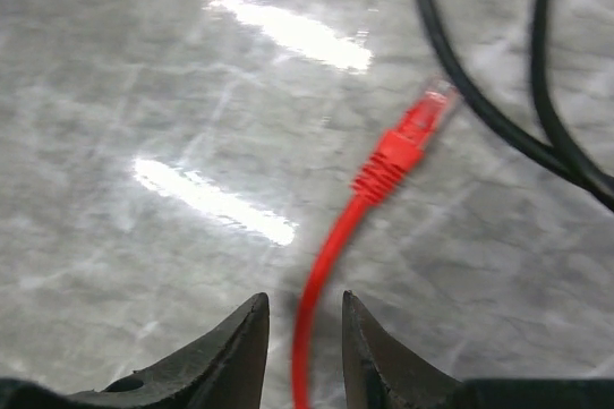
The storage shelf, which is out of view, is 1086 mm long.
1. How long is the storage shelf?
The storage shelf is 1086 mm long.
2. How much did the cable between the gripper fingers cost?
Can't tell from the photo
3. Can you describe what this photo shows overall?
A red cable with a clear-tipped connector lies on a shiny, mottled grey surface, and a black cable loops in at the upper right. Two dark gripper fingers reach in from the bottom edge, on either side of the red cable. Bright streaks of light reflect off the surface.
4. What's the lateral misalignment of the plug at 418,119 relative to the jaws in millimeters? Positive means right.
36
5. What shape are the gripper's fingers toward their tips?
Tapered, narrowing toward the tips
